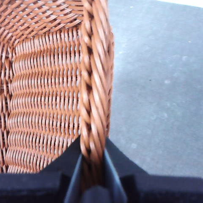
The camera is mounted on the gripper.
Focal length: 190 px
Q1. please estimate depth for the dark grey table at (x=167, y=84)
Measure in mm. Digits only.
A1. 481

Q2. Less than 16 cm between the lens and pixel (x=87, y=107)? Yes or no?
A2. Yes

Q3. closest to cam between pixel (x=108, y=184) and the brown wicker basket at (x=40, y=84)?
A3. pixel (x=108, y=184)

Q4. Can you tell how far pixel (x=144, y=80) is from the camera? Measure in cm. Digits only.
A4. 49.7

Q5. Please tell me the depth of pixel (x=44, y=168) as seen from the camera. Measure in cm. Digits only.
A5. 8.3

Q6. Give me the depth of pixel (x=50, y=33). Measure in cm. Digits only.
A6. 21.0

